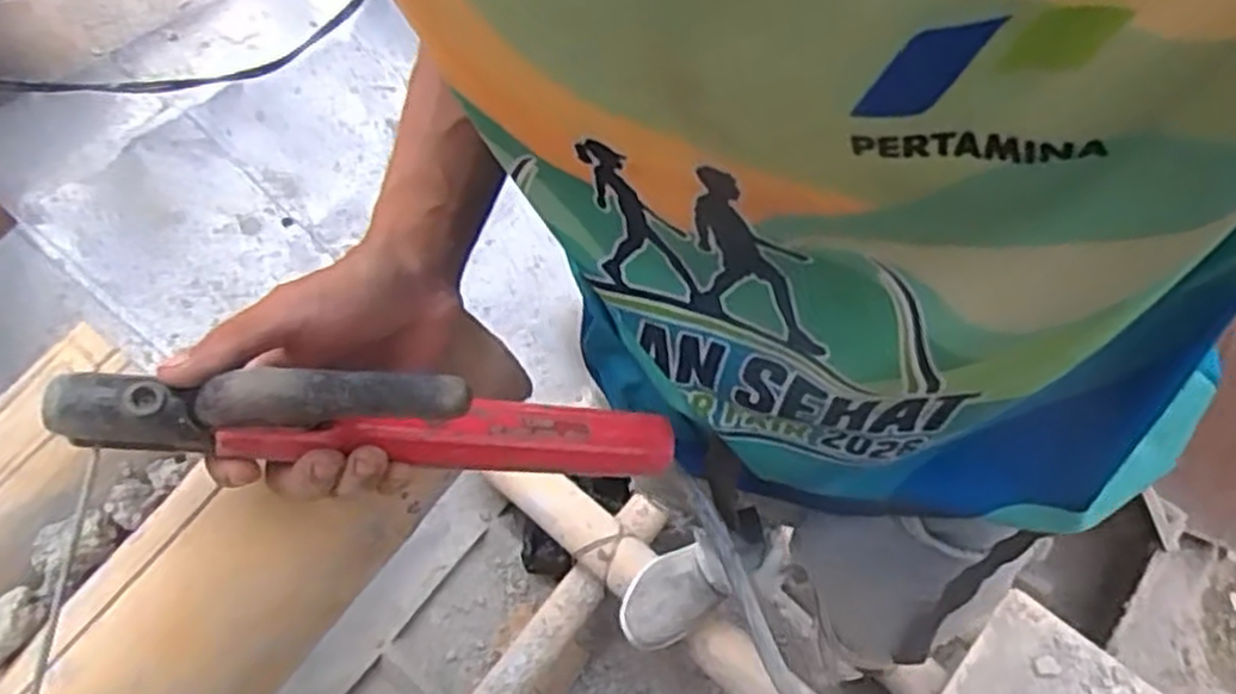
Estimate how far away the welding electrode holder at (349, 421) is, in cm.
38.2
